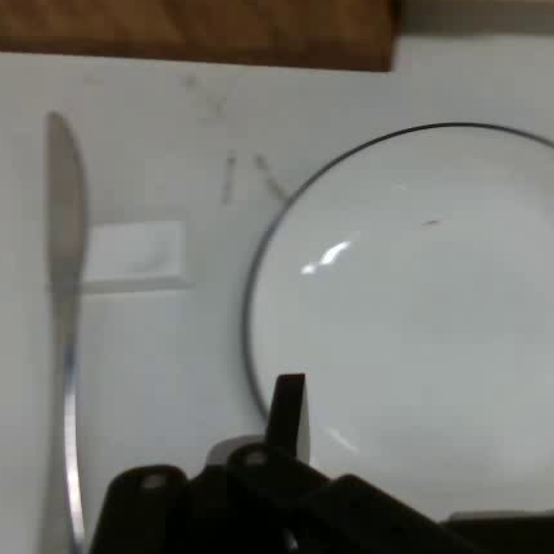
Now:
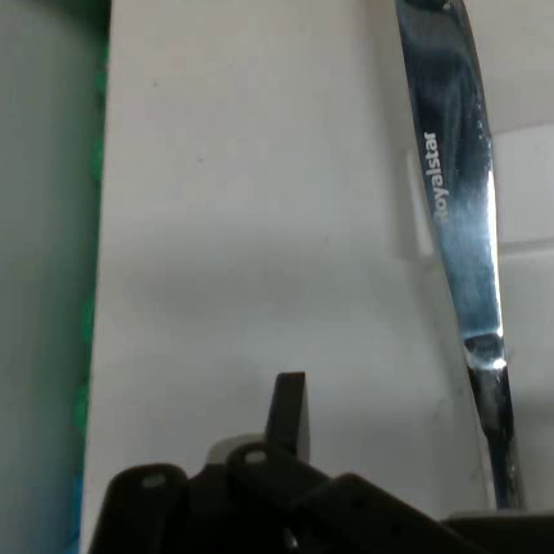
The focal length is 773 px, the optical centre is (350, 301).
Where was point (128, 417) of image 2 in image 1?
out of view
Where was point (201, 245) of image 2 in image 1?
out of view
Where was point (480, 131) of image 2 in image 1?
[80, 223]
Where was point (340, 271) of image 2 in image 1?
[8, 295]
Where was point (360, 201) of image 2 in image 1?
[29, 259]
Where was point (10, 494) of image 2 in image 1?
out of view
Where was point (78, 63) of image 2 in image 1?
out of view
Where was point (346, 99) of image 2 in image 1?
[35, 206]
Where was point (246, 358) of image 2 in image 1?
out of view
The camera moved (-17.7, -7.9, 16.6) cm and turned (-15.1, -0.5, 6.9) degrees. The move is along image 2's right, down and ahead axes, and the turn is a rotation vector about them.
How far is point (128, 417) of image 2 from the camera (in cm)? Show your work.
Match in image 1: out of view, so can't triangulate
Depth: about 24.4 cm
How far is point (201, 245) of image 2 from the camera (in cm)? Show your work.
Match in image 1: out of view, so can't triangulate
Depth: about 24.1 cm
